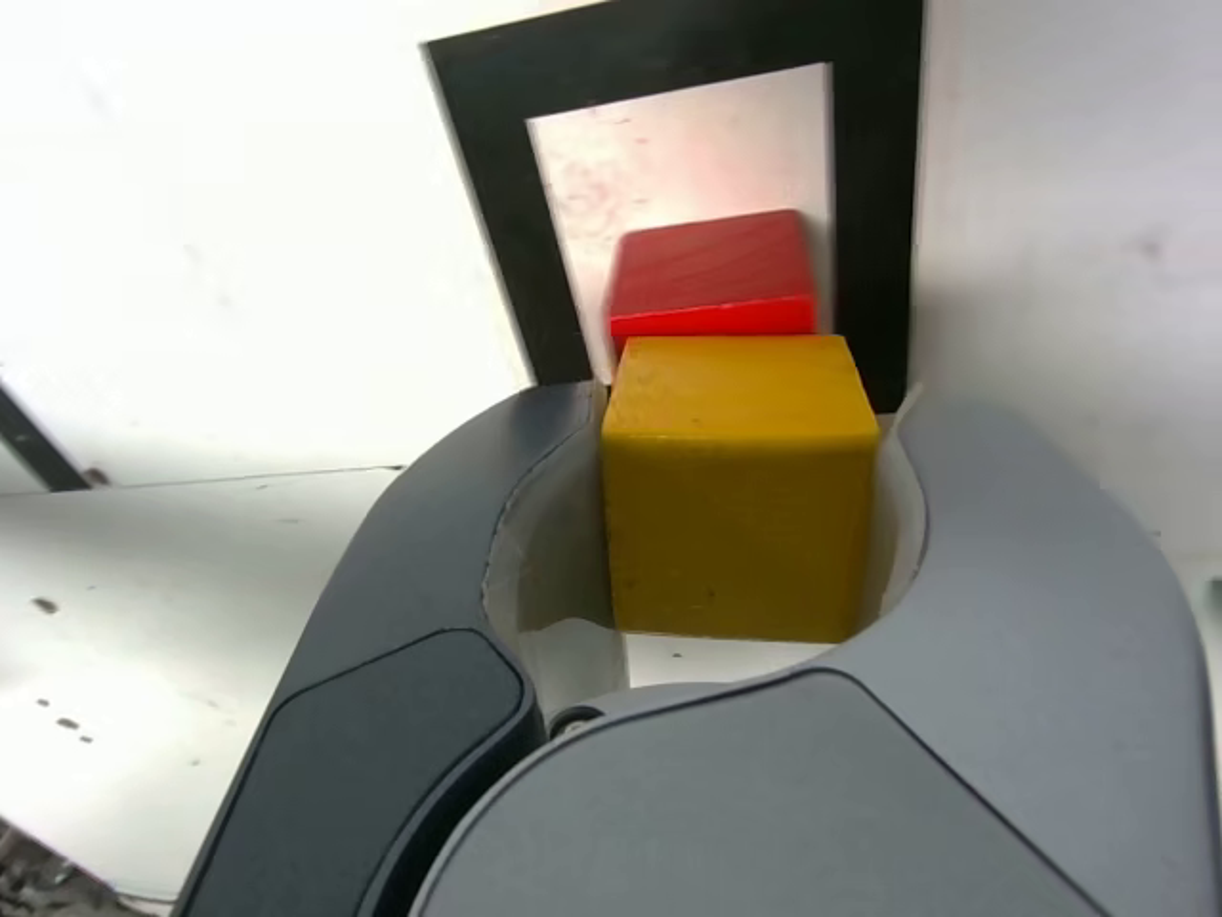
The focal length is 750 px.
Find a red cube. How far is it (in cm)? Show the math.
Location: (713, 276)
Edges: (608, 297), (813, 268)
Span in the image = √((813 − 608)² + (297 − 268)²) = 207 px
True span ≈ 3.9 cm
Depth = focal length × true span ÷ span in the image = 750 × 3.9 ÷ 207 = 14.1 cm
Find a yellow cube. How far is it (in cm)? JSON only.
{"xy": [739, 482], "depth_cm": 10.6}
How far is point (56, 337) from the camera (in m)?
0.21
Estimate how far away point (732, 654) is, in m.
0.27
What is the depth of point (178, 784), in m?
0.43
